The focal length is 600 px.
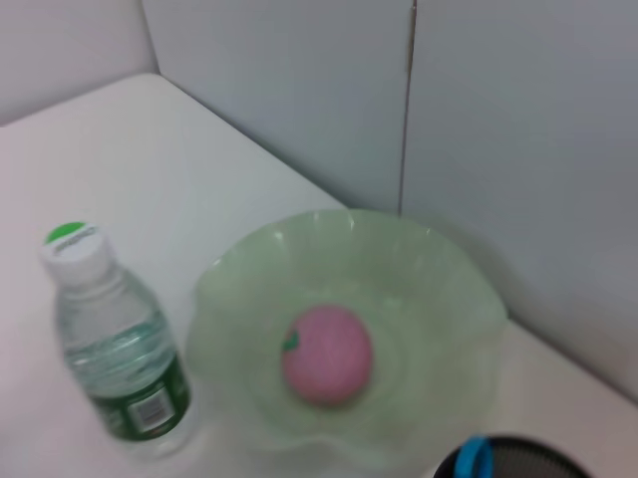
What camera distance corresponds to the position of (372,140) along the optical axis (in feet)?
1.680

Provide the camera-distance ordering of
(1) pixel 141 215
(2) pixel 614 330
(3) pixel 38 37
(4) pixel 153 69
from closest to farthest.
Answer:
(2) pixel 614 330
(1) pixel 141 215
(3) pixel 38 37
(4) pixel 153 69

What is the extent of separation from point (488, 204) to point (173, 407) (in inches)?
10.15

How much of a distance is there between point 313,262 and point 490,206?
144 millimetres

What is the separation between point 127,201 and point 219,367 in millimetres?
257

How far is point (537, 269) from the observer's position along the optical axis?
43.6 cm

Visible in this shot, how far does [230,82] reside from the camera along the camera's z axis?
644mm

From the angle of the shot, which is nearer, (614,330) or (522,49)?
(522,49)

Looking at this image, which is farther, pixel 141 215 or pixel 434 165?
pixel 141 215

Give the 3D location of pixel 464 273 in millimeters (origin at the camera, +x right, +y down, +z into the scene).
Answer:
(100, 24, 440)

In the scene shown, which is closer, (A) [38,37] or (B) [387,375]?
(B) [387,375]

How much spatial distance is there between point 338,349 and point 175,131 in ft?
1.257

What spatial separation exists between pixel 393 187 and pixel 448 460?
0.281m

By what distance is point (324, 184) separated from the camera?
0.608 metres

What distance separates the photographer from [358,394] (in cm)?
42.4

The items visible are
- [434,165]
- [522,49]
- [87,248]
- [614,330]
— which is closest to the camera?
[87,248]

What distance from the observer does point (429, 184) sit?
48.4 cm

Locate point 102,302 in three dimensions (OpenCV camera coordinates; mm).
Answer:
(-115, 32, 312)

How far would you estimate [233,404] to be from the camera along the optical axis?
1.228ft

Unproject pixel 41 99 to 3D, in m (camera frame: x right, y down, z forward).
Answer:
(-0.332, -0.165, 0.712)

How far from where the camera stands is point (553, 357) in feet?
1.465

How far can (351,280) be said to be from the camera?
1.611 feet

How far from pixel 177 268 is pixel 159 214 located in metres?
0.077
